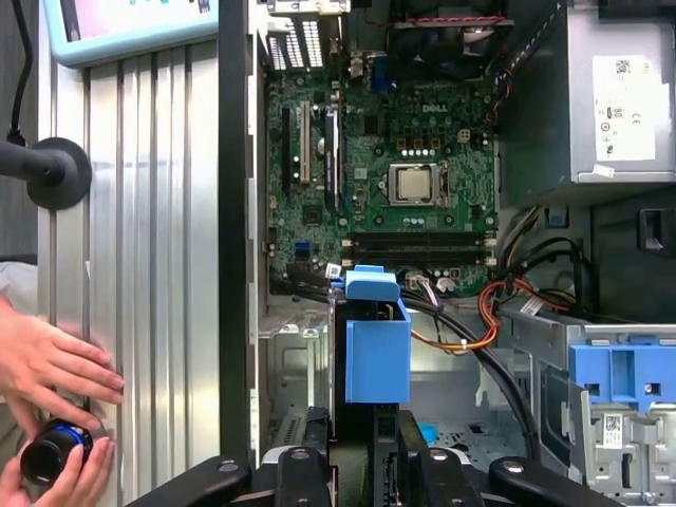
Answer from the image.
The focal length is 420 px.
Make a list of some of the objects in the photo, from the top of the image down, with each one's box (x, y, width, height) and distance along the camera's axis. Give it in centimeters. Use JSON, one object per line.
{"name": "light blue tablet", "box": [43, 0, 176, 68], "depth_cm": 45.3}
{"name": "black cooling fan", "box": [387, 0, 126, 80], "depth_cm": 33.0}
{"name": "green motherboard", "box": [267, 74, 229, 222], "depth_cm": 44.7}
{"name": "black round stand", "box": [0, 137, 92, 73], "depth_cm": 45.9}
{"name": "silver computer processor", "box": [388, 164, 51, 42], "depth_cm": 44.4}
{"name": "blue plastic drive bracket", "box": [344, 266, 67, 137], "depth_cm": 12.6}
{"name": "blue plastic drive bracket", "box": [569, 343, 107, 71], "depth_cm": 28.8}

